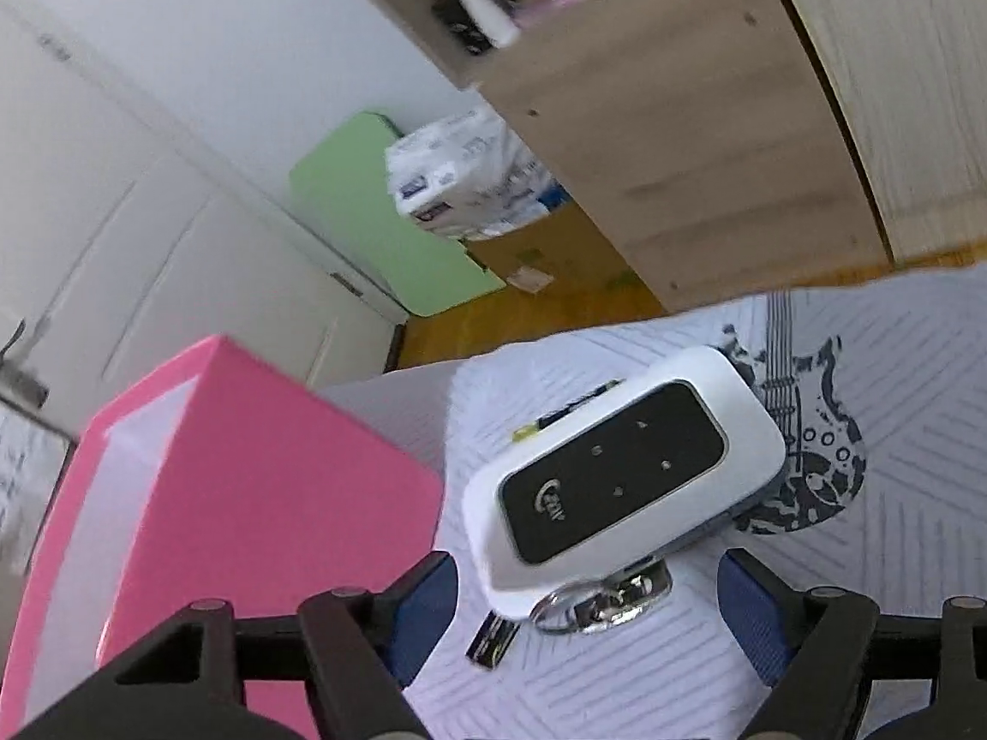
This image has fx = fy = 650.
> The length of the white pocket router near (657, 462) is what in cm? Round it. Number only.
10
